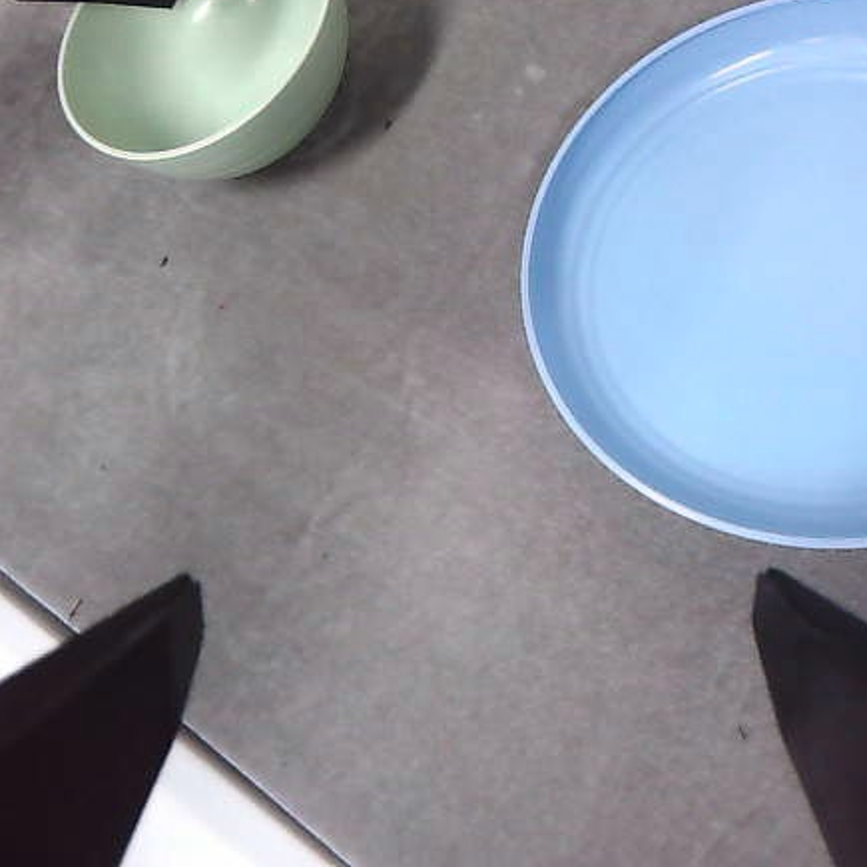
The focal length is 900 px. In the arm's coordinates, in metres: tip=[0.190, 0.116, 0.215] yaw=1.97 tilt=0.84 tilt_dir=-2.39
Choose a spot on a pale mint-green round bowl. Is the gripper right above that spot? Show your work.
Pale mint-green round bowl: pixel (208, 88)
Where the gripper would land: (691, 698)
Error right in the image ≈ -0.202 m
Error up in the image ≈ 0.280 m
Image right, in the arm's axes = (cos(yaw), sin(yaw)) = (cos(1.97), sin(1.97)) = (-0.389, 0.921)
Image up, in the arm's axes = (-sin(yaw), cos(yaw)) = (-0.921, -0.389)
Move = error right · image right + error up · image up = -0.202 · (-0.389, 0.921) + 0.280 · (-0.921, -0.389) = (-0.179, -0.295) m
Goal = tip + move = (0.190, 0.116) + (-0.179, -0.295) = (0.011, -0.179) m
Distance to move = √((-0.179)² + (-0.295)²) = 0.345 m
Lined up (within 0.02 m)? 0.345 ≥ 0.02, so no
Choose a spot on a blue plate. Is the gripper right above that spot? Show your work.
Blue plate: pixel (810, 280)
Where the gripper would land: (691, 698)
Error right in the image ≈ 0.053 m
Error up in the image ≈ 0.137 m
Image right, in the arm's axes = (cos(yaw), sin(yaw)) = (cos(1.97), sin(1.97)) = (-0.389, 0.921)
Image up, in the arm's axes = (-sin(yaw), cos(yaw)) = (-0.921, -0.389)
Move = error right · image right + error up · image up = 0.053 · (-0.389, 0.921) + 0.137 · (-0.921, -0.389) = (-0.147, -0.004) m
Goal = tip + move = (0.190, 0.116) + (-0.147, -0.004) = (0.043, 0.112) m
Distance to move = √((-0.147)² + (-0.004)²) = 0.147 m
Lined up (within 0.02 m)? 0.147 ≥ 0.02, so no
